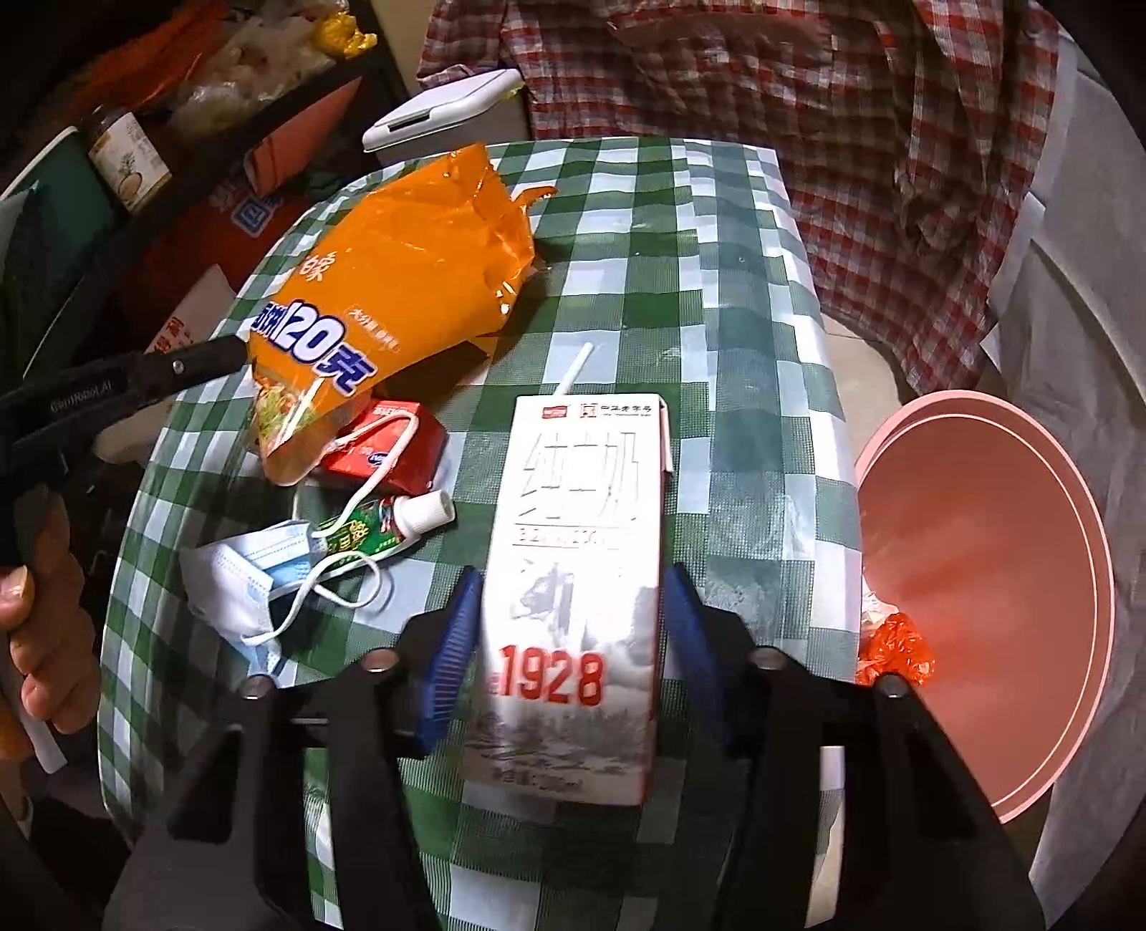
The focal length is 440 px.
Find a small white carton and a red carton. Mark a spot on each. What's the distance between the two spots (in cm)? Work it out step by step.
Small white carton: at (566, 657), depth ~ 10.4 cm
Red carton: at (412, 476), depth ~ 16.6 cm
Difference in the image plane ~ 7.6 cm
Depth difference = 16.6 - 10.4 = 6.2 cm
Total distance = sqrt(difference in the image plane**2 + depth difference**2) = sqrt(7.6**2 + 6.2**2) = 9.8 cm
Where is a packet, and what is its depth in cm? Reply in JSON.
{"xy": [423, 269], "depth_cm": 17.6}
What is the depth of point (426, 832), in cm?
11.2
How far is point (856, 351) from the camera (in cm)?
52.9
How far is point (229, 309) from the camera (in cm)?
29.8
